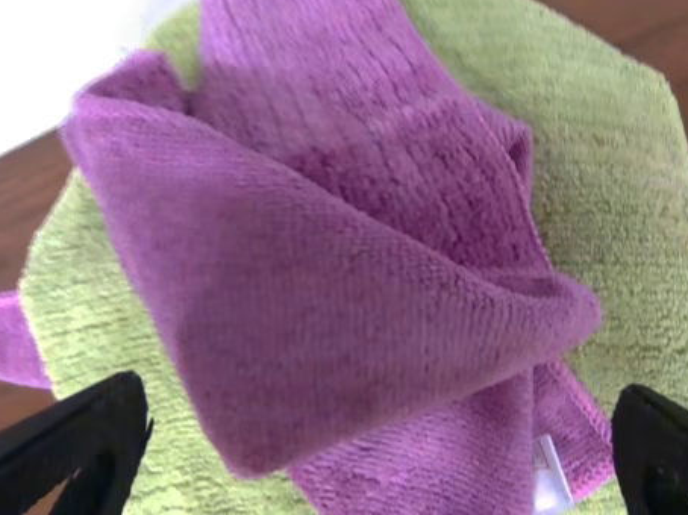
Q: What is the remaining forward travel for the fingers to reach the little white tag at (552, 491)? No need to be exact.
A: 1 in
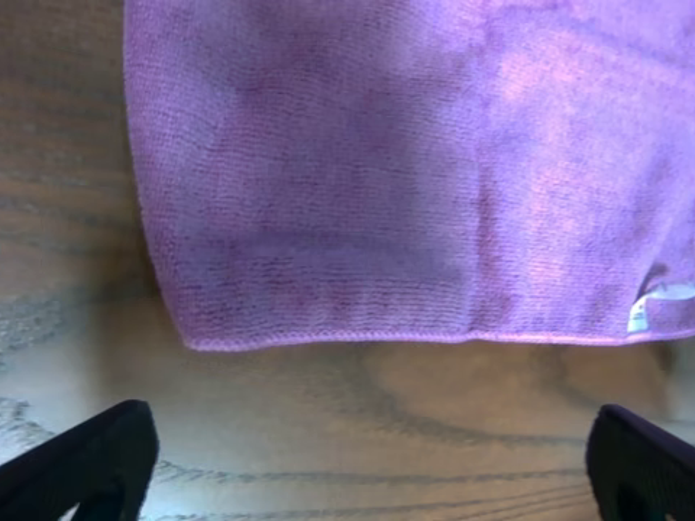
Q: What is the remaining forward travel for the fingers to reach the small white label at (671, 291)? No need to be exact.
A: 5 in
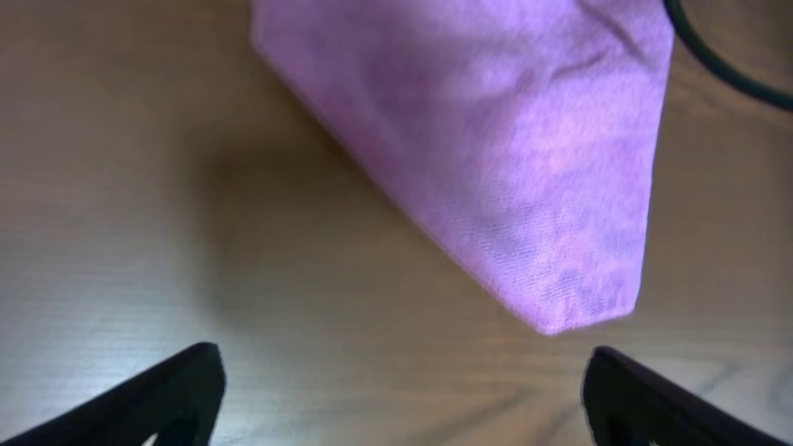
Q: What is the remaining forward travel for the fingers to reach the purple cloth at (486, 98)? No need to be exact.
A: 5 in
